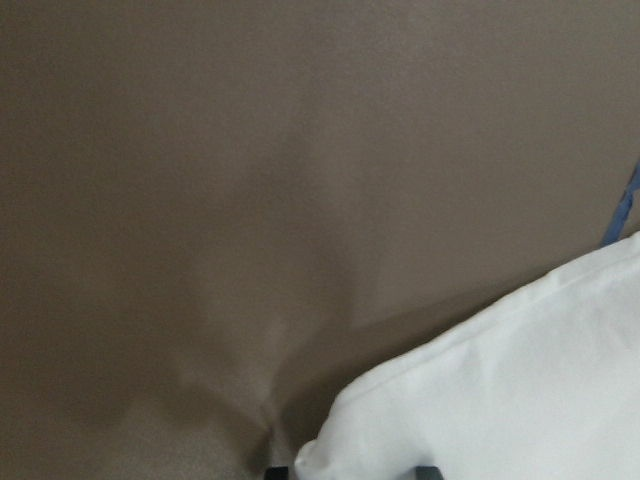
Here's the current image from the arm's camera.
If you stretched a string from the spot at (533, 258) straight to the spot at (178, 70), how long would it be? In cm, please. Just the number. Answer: 15.4
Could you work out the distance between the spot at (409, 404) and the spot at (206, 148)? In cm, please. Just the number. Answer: 11.2
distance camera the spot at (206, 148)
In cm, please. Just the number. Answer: 13.4
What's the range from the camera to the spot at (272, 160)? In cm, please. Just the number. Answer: 14.2
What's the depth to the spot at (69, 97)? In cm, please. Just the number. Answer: 11.9
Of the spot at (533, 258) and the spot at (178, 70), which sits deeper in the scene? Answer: spot at (533, 258)
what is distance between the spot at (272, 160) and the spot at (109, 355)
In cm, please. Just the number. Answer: 7.4
